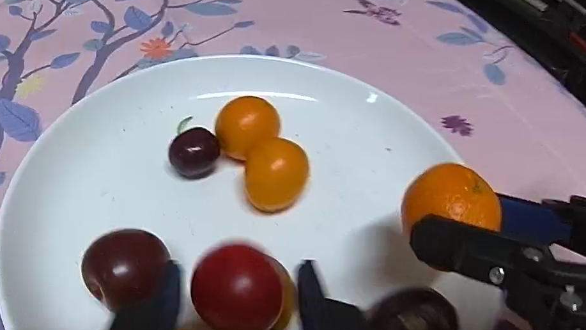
### Where in the image do you see the white plate, and how far from the camera (in m)? If something is missing from the image, reply 'None'.
[371, 133], 0.255 metres

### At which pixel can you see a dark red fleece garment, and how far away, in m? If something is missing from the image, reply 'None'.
None

### Where in the image can you see a dark cherry? If something is missing from the image, reply 'None'.
[193, 153]

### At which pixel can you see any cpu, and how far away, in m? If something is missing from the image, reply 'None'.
None

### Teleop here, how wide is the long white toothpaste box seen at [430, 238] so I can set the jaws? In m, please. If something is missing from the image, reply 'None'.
None

